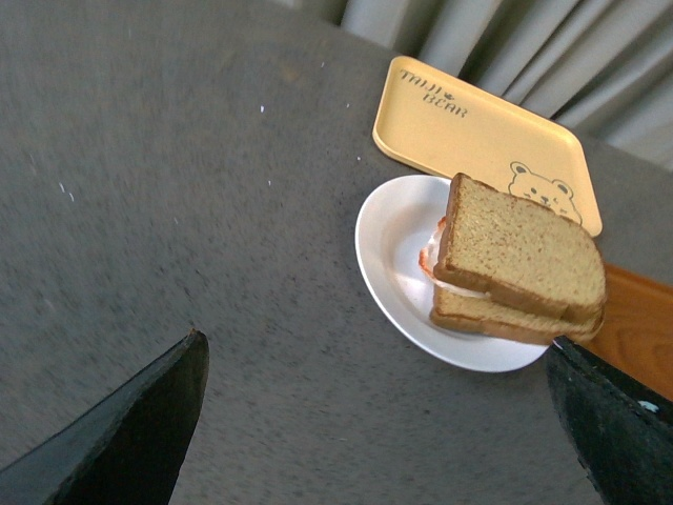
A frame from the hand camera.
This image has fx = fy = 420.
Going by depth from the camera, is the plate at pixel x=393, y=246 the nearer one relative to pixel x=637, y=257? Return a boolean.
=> true
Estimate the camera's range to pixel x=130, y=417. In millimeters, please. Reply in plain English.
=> Pixel x=130, y=417 appears at a camera distance of 70mm.
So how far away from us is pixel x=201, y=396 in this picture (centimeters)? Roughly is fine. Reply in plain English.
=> Along the camera's viewing axis, pixel x=201, y=396 is 10cm out.
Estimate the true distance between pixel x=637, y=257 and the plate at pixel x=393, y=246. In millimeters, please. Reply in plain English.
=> Pixel x=637, y=257 and the plate at pixel x=393, y=246 are 342mm apart.
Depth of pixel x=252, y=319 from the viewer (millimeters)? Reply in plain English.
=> Pixel x=252, y=319 has a depth from the camera of 307mm.
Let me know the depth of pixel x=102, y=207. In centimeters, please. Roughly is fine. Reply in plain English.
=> Along the camera's viewing axis, pixel x=102, y=207 is 32cm out.
